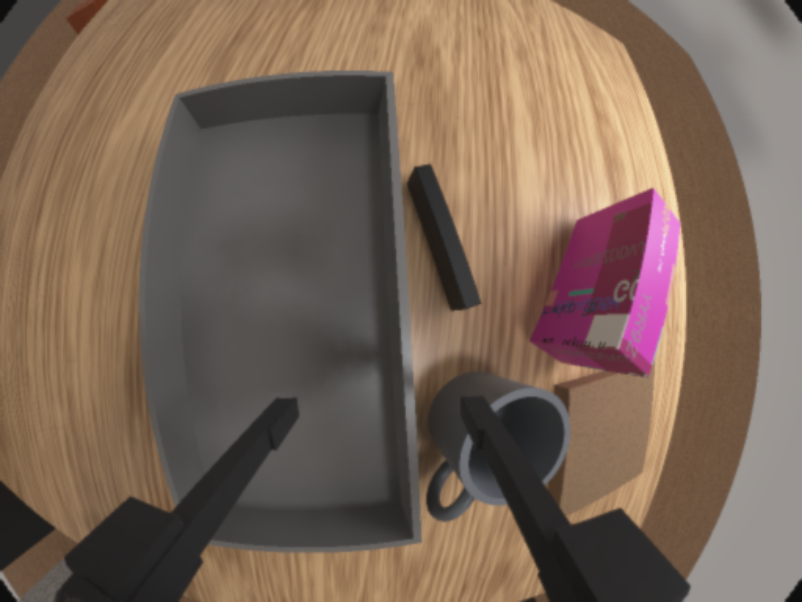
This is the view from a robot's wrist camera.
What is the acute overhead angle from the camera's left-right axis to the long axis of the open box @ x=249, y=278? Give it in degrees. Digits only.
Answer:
87
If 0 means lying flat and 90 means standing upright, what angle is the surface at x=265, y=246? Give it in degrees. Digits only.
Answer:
0
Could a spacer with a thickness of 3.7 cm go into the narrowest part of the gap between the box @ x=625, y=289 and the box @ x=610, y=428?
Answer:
no
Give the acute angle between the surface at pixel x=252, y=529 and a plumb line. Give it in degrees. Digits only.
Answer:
0
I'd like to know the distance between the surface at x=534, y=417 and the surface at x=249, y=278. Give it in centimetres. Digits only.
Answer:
21.5
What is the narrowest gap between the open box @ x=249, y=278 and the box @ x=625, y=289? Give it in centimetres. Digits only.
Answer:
10.6
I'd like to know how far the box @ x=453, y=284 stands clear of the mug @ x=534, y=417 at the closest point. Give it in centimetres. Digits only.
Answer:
4.6
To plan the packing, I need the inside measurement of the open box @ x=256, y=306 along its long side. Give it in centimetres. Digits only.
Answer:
30.3
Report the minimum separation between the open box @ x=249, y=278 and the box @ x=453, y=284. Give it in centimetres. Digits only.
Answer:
1.4
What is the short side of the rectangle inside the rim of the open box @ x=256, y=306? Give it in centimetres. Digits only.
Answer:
15.0
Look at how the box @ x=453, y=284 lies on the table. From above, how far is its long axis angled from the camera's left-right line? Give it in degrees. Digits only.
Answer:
71
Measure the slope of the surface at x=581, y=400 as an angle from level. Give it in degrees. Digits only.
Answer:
0
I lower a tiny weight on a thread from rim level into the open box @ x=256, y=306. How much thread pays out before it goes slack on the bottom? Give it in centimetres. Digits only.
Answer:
4.5
